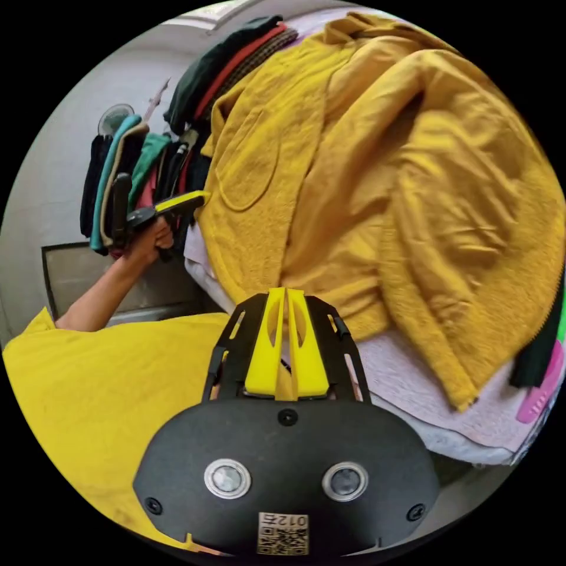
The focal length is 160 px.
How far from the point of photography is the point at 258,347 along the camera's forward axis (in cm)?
7.4

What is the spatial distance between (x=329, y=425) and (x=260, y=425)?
2.2 cm

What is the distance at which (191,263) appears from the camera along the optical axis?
51.8 cm

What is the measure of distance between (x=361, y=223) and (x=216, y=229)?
0.270 meters

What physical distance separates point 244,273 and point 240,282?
1.9 centimetres

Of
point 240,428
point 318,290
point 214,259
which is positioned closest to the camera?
point 240,428

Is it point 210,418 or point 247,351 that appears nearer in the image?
point 210,418

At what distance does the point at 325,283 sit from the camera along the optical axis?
7.60 inches

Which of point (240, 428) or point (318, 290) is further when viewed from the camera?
point (318, 290)

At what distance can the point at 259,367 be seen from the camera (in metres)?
0.066

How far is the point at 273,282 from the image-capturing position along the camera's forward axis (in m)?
0.235

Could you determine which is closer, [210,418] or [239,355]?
[210,418]

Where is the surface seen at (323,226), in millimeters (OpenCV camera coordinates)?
(47, -69, 174)

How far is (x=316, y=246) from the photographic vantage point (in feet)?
0.618

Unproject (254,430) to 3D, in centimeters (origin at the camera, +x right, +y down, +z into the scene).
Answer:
(-0.9, 4.4, 3.9)

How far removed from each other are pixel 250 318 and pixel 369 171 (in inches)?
7.34

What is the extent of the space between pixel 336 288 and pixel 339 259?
3.4 centimetres

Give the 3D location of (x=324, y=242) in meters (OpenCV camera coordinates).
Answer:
(0.049, -0.053, 0.184)

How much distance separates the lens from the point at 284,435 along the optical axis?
0.124ft

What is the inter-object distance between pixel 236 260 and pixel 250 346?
23.4 cm

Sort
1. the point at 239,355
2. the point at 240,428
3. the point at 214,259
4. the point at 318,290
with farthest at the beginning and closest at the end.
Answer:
the point at 214,259 → the point at 318,290 → the point at 239,355 → the point at 240,428

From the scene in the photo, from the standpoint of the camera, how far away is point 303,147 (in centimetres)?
16.6

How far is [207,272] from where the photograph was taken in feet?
1.521
